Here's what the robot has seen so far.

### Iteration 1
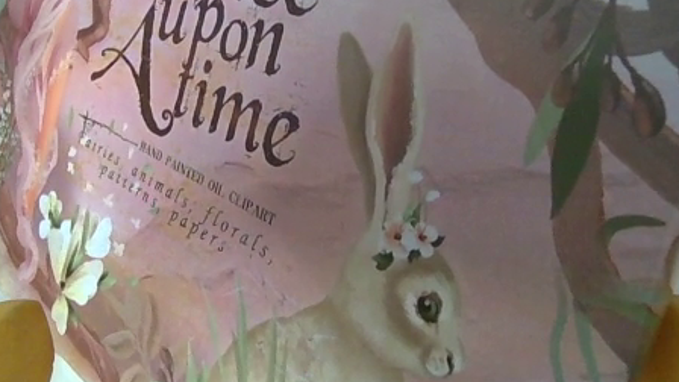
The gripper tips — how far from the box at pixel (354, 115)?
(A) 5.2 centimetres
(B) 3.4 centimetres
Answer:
(B) 3.4 centimetres

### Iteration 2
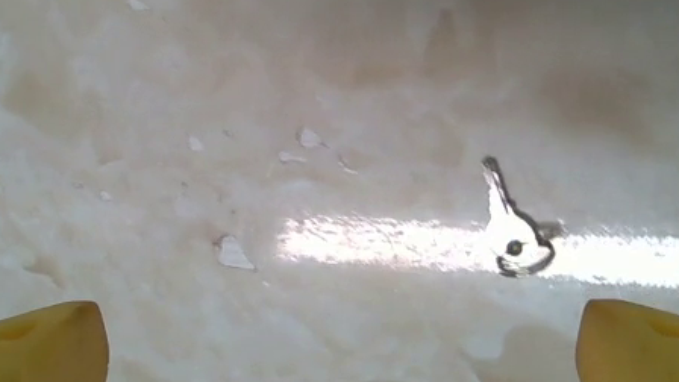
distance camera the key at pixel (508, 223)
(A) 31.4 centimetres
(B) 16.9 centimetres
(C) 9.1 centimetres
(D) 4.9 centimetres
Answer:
(B) 16.9 centimetres

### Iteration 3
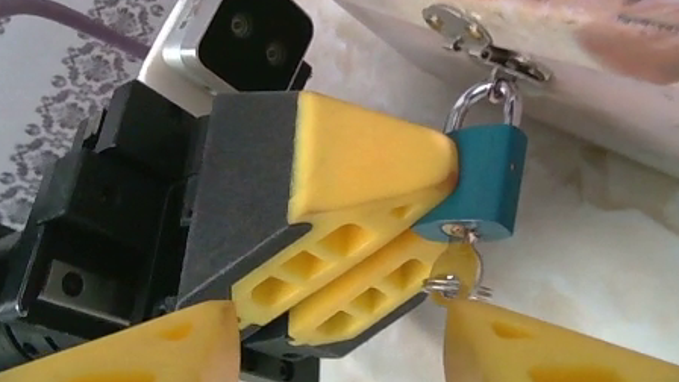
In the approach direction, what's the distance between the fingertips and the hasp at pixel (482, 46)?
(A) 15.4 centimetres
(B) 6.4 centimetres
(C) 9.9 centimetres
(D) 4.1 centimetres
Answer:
(B) 6.4 centimetres
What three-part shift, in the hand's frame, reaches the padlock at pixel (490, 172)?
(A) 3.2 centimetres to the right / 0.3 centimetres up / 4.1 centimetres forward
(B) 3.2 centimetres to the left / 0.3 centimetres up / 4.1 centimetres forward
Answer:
(A) 3.2 centimetres to the right / 0.3 centimetres up / 4.1 centimetres forward

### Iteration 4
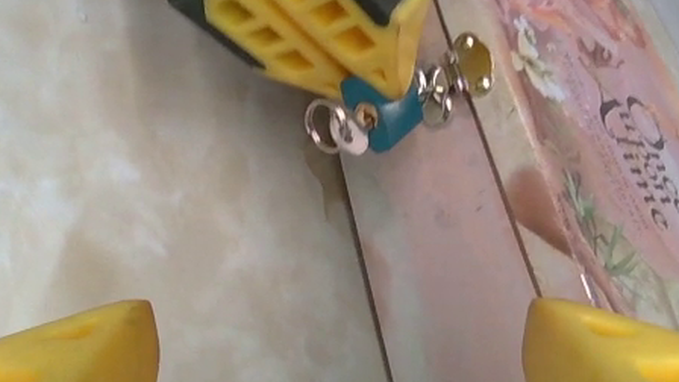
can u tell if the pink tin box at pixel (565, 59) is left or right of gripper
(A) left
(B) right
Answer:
(B) right

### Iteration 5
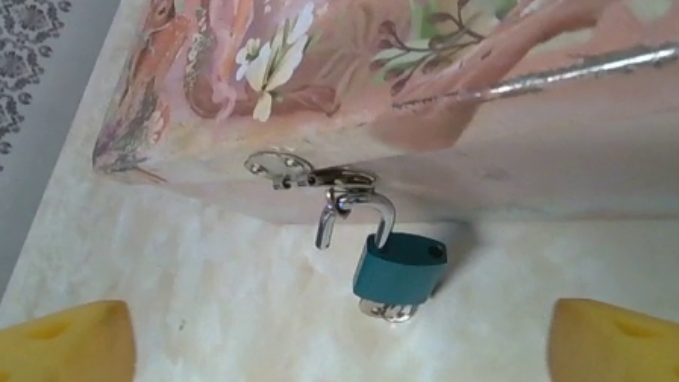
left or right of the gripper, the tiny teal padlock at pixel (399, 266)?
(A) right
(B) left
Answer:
(A) right
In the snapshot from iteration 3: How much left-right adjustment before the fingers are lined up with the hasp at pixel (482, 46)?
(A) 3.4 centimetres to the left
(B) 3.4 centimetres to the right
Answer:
(B) 3.4 centimetres to the right
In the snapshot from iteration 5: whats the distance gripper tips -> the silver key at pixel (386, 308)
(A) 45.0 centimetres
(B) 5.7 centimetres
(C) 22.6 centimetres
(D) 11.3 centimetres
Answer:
(D) 11.3 centimetres
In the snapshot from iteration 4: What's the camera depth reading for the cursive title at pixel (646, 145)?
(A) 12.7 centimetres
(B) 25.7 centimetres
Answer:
(B) 25.7 centimetres
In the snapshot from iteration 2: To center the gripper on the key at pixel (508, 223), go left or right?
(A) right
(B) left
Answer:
(A) right
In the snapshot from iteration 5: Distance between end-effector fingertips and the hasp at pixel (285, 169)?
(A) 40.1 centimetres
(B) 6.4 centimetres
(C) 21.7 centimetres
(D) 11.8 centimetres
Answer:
(B) 6.4 centimetres
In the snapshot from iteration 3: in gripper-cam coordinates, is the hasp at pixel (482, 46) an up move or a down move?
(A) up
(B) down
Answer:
(A) up
